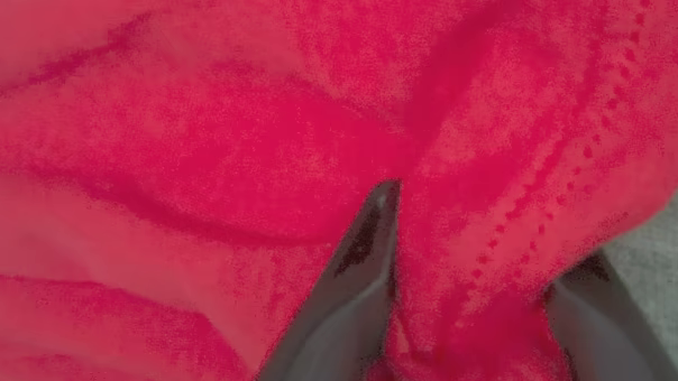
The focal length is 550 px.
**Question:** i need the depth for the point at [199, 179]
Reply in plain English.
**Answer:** It's 5.3 inches away.

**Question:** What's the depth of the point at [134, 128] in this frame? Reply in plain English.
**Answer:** It's 5.5 inches away.

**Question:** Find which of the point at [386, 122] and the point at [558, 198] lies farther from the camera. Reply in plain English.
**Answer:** My answer is the point at [386, 122].

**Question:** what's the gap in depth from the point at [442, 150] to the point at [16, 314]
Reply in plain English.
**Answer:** Depth difference is 3.1 inches.

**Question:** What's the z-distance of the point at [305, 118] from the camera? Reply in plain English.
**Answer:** The depth is 4.6 inches.

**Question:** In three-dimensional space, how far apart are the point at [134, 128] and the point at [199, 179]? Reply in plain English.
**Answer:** Around 0.8 inches.

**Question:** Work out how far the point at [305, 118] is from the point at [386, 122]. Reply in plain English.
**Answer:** approx 0.7 inches

